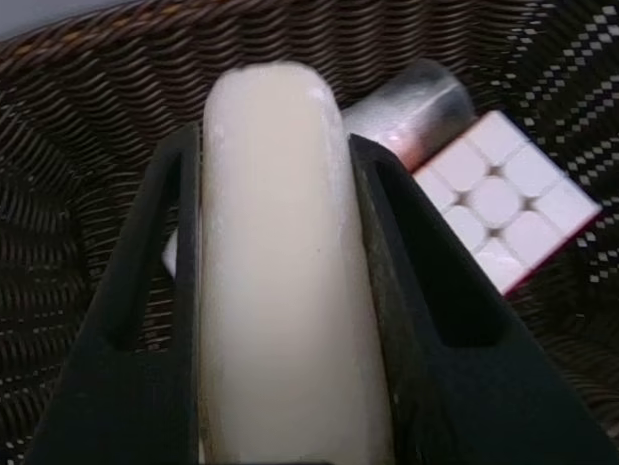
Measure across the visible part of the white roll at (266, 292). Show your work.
Real size: about 2.6 cm
Endpoints: (200, 296), (370, 287)
Size in pixels = sqrt((370 - 200)^2 + (296 - 287)^2) = 170 px
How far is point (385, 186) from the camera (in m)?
0.11
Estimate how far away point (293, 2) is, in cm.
26.1
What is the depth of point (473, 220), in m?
0.25
